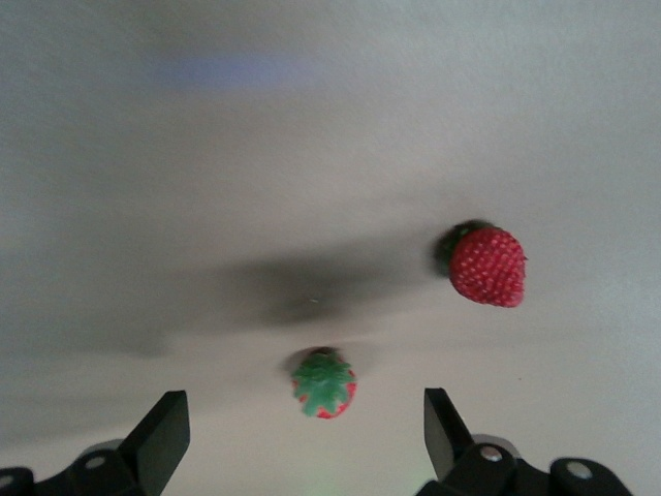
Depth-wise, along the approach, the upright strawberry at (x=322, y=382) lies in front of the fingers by 0.9in.
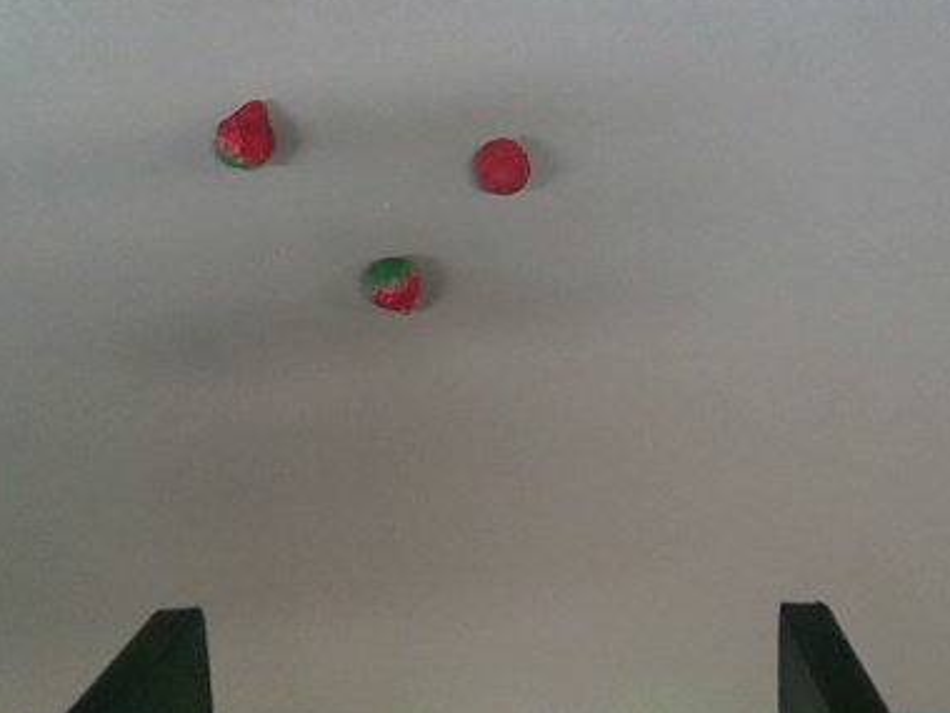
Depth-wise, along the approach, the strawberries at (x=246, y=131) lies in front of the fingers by 15.5in.
